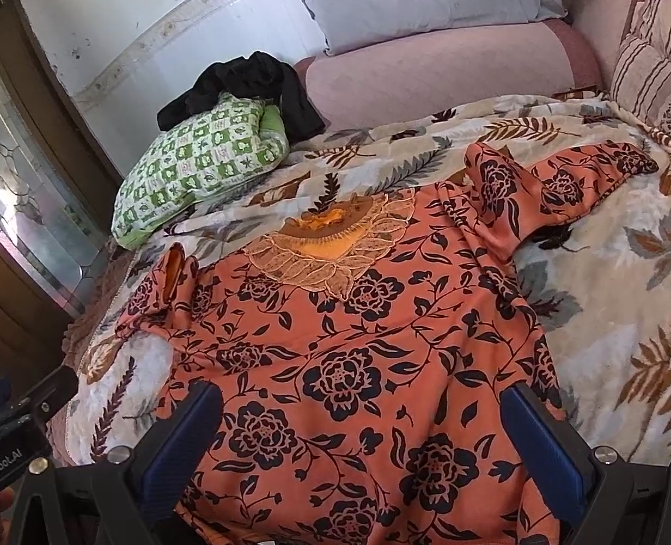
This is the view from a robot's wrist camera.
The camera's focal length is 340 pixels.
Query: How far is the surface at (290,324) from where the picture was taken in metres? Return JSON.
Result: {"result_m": 0.419}
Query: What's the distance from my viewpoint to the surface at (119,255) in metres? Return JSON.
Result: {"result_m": 0.816}
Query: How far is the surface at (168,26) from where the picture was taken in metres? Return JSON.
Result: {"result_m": 0.812}
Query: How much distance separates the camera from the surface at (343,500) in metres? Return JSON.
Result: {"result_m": 0.254}
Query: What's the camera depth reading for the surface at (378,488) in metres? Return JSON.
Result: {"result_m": 0.232}
